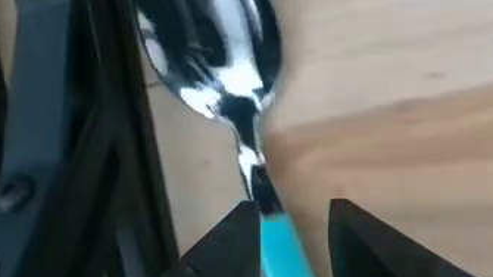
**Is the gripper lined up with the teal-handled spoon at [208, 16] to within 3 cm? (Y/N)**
N

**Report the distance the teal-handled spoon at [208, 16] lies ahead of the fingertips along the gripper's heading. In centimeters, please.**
4 cm

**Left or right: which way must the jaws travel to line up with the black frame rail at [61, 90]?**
Left

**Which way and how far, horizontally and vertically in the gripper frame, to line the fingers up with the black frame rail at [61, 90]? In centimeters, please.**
6 cm left, then 2 cm up

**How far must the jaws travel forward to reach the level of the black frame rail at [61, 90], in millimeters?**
32 mm

